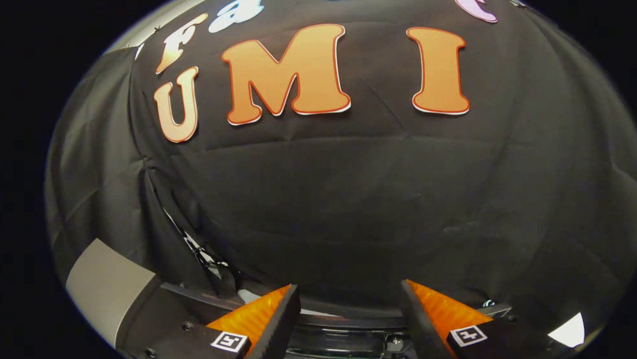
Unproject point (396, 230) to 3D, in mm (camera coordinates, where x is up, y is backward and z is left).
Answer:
(-190, -617, -252)

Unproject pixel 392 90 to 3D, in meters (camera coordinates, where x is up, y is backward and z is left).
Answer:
(0.280, -0.480, -0.185)

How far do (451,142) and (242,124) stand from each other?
621 mm

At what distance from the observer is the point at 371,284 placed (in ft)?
2.46

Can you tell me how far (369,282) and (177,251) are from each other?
1.03 meters

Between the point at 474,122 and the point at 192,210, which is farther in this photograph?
the point at 192,210

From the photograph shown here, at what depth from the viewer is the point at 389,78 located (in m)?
0.47

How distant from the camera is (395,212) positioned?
0.60 meters

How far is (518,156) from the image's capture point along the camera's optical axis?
1.378 feet

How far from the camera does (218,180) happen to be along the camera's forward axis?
0.72m

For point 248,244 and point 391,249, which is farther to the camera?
point 248,244

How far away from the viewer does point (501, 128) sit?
420 millimetres

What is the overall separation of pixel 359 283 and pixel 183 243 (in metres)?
0.96

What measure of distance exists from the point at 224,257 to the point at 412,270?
1062 millimetres

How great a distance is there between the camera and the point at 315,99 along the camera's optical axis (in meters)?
0.52

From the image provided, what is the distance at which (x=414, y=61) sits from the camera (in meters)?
0.43

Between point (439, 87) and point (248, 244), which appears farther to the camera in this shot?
point (248, 244)

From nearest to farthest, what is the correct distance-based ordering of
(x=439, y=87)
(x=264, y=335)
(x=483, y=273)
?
(x=264, y=335), (x=439, y=87), (x=483, y=273)

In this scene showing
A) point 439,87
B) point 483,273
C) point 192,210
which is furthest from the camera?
point 192,210

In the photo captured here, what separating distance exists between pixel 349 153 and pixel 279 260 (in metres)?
0.62

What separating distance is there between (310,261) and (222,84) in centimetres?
81.7

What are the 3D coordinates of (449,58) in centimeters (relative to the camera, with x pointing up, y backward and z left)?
(41.5, -39.5, -34.4)

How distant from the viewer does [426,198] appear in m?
0.56
